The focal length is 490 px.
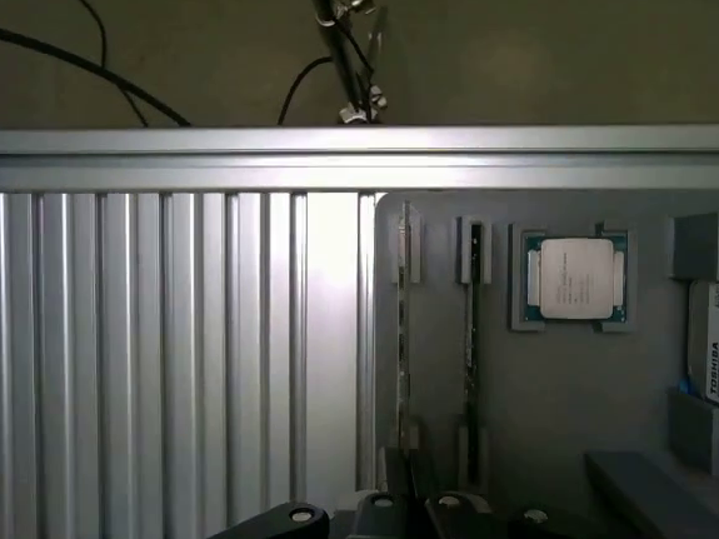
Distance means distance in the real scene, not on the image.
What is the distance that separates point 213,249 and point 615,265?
223 millimetres

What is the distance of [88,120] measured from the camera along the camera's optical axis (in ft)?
3.915

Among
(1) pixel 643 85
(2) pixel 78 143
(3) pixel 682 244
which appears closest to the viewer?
(3) pixel 682 244

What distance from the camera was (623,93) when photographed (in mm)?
1101

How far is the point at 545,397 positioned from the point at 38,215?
0.320 meters

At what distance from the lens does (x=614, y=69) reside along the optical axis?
110.5 centimetres

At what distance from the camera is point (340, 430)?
28.6 centimetres

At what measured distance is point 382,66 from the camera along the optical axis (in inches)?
44.81

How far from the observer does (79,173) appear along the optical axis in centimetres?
29.8

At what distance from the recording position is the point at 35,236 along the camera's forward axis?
0.302 meters

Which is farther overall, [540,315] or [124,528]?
[124,528]

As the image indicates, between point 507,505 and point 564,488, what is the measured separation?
3.4 centimetres

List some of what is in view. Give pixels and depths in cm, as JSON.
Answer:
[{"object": "processor chip", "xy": [577, 279], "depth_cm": 25.5}, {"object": "ribbed aluminium table", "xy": [155, 363], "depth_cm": 29.5}, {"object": "grey parts tray", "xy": [557, 399], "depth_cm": 26.9}, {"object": "ram", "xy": [404, 337], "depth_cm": 27.5}]

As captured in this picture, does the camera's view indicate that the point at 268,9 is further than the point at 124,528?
Yes

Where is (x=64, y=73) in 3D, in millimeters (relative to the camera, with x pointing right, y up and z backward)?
(-717, 477, -1204)

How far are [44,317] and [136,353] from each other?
0.207ft

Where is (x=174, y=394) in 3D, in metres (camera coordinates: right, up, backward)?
(-0.111, -0.075, -0.294)

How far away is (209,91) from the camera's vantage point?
3.814 feet
